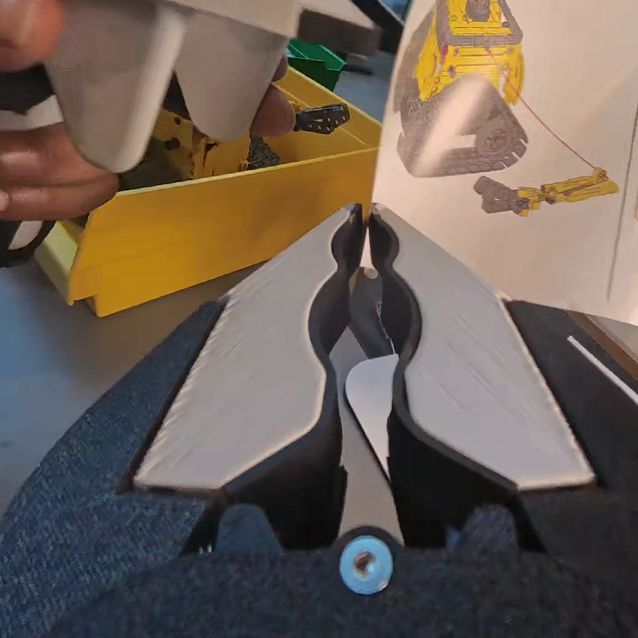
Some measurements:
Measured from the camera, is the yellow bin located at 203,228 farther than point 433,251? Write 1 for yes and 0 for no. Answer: 1
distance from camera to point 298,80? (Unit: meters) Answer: 0.48 m
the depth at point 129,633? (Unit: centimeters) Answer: 5 cm
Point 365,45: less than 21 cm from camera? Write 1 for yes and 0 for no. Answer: 1
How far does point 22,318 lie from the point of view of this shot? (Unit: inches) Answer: 13 in
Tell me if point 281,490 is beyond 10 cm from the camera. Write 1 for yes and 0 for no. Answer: 0
